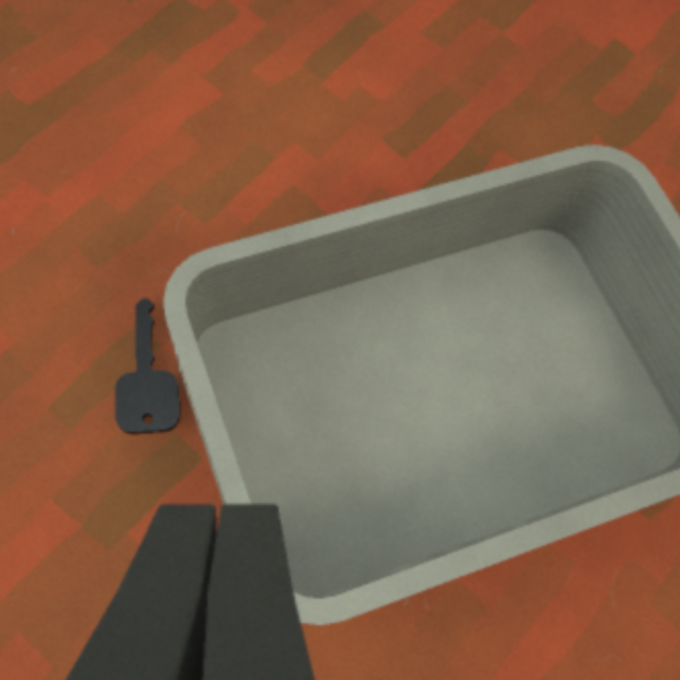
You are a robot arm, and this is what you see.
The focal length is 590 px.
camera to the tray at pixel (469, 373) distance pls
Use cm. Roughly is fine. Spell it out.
twenty-three centimetres
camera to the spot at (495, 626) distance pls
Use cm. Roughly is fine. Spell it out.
twenty centimetres
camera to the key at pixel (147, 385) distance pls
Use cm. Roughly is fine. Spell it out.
twenty-one centimetres
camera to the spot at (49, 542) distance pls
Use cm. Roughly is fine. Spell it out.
nineteen centimetres
